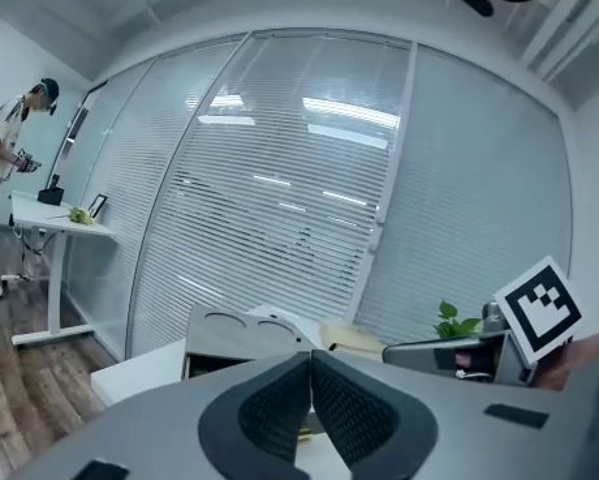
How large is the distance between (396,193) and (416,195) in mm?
80

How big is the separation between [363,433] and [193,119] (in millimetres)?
1366

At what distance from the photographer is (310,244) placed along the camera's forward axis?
741 millimetres

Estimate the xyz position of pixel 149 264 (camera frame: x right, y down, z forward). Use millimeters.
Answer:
(-797, 112, 900)

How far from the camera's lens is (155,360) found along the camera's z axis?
0.717ft

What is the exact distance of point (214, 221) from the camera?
84.5cm

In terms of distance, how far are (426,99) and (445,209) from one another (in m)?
0.573

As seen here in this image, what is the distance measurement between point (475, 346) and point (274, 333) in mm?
339

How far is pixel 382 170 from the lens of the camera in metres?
0.734

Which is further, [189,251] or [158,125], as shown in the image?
[158,125]

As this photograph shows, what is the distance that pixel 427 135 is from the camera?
72.1cm

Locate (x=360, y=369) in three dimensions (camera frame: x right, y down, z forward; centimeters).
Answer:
(2.8, 6.0, 7.7)

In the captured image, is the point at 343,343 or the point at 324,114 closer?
the point at 343,343

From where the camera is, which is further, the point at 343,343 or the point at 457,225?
the point at 457,225

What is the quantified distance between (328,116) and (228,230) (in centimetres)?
67.3

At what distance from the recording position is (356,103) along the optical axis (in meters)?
0.809

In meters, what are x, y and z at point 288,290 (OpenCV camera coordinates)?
(-0.043, 0.191, 0.730)

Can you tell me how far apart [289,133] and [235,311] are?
2.641 feet

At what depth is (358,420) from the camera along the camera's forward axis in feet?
0.197

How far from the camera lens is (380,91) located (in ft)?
2.617

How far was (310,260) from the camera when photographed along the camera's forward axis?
732 mm

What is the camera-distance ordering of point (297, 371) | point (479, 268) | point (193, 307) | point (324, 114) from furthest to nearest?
point (324, 114) > point (479, 268) > point (193, 307) > point (297, 371)

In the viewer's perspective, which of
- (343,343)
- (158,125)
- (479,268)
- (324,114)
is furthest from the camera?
(158,125)
